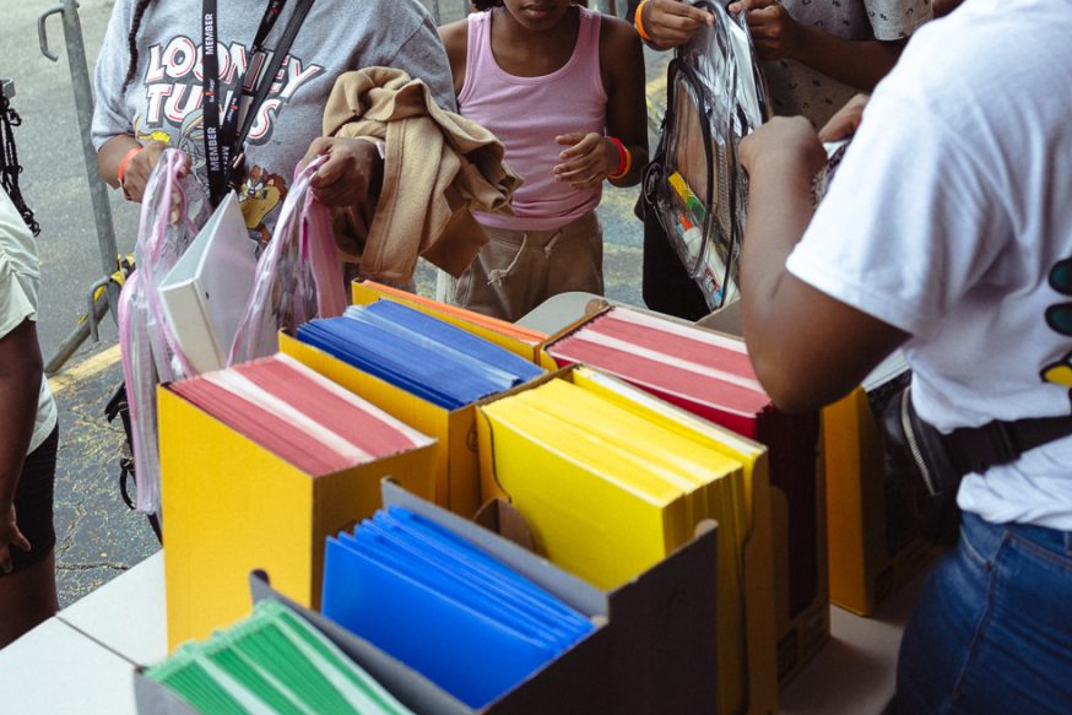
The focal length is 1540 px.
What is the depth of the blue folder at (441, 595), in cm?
145.3
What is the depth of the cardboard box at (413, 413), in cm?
176.3
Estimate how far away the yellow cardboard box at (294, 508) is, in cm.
167.5
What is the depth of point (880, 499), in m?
1.991
